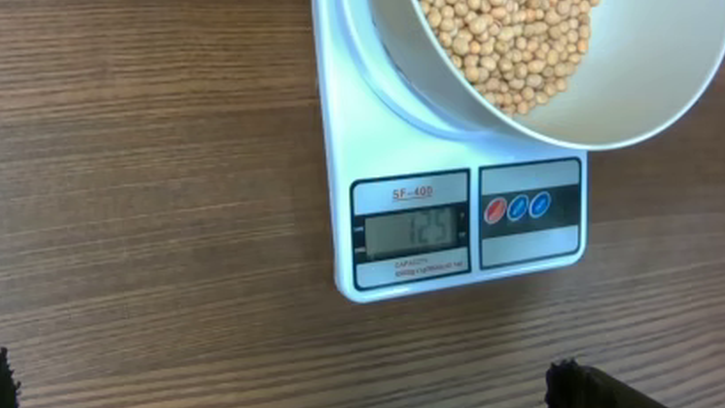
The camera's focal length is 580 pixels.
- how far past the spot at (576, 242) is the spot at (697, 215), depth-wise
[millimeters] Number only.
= 61
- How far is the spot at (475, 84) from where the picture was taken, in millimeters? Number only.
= 261
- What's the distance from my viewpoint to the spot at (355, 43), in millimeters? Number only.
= 258
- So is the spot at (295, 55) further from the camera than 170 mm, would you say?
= Yes
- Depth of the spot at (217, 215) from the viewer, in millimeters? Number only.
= 271
